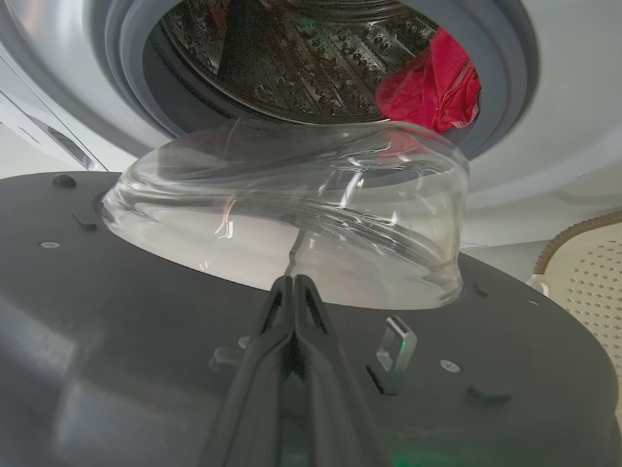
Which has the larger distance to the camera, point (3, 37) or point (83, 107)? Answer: point (83, 107)
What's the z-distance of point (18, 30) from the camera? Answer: 185 mm
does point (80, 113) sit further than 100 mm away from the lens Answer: yes
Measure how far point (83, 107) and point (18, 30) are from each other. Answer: 91 mm
